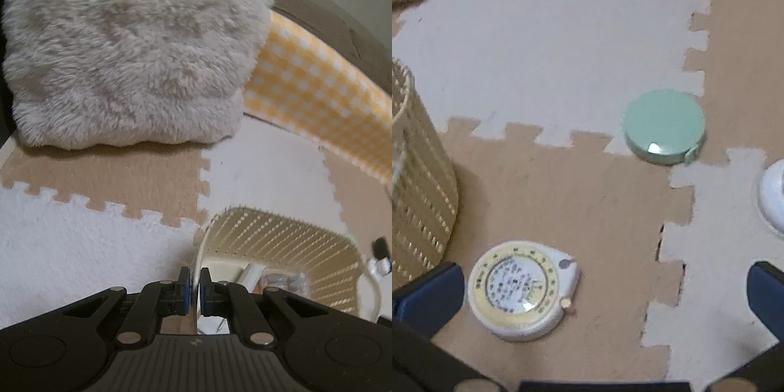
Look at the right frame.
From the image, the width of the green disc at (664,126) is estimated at 2 in.
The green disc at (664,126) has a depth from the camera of 10 in.
